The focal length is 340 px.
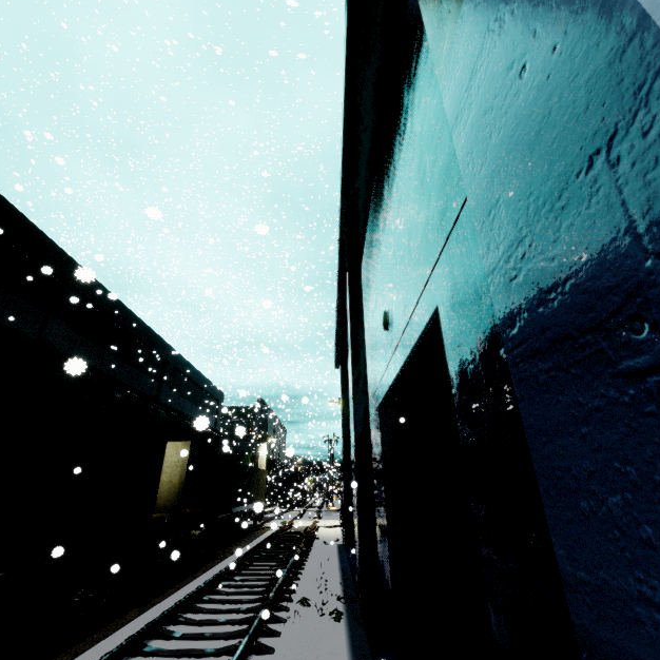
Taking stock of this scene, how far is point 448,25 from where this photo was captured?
195 centimetres

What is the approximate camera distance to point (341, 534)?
22.6 metres

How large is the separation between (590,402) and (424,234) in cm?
363

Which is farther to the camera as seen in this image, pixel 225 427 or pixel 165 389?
pixel 225 427

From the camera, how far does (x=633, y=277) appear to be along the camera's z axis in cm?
78

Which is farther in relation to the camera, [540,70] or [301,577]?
[301,577]

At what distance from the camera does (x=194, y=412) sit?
25.8 meters

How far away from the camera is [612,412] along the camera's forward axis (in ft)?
2.78

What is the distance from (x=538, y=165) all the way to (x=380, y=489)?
8412 mm

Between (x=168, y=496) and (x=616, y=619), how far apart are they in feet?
60.8

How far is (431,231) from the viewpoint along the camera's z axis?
3929 millimetres

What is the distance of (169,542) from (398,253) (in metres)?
11.8

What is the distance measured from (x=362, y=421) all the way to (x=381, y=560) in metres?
3.44

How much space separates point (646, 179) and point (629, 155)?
0.09 metres

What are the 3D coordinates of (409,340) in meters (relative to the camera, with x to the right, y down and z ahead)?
(1.20, 0.15, 5.07)

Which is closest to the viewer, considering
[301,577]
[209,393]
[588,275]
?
[588,275]

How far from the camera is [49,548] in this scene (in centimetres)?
626

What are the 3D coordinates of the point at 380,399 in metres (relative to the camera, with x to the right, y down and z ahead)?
(1.21, 1.66, 8.09)

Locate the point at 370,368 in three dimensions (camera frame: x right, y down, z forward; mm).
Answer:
(1200, 1134, 9885)

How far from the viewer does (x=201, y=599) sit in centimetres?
881

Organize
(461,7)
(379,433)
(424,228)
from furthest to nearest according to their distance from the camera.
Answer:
1. (379,433)
2. (424,228)
3. (461,7)

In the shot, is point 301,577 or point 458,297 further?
point 301,577

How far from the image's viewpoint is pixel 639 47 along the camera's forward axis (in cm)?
76
